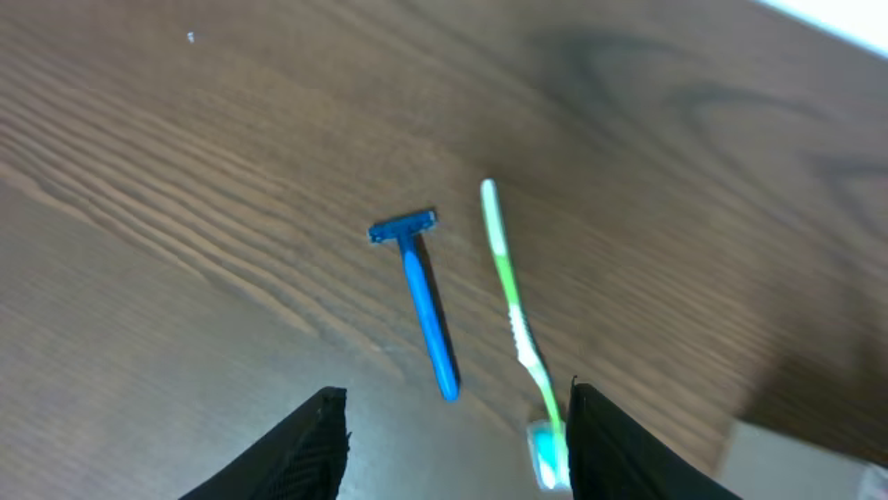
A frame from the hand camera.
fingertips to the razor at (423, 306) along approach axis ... 16 centimeters
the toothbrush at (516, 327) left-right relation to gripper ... Right
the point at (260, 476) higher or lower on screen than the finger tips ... Lower
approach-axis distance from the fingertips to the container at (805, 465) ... 8 centimeters
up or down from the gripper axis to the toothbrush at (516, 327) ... Down
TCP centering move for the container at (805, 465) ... Right: 18 centimeters, down: 12 centimeters
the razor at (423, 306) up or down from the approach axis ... Down
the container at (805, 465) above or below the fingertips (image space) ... Below
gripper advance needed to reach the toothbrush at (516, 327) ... 16 centimeters
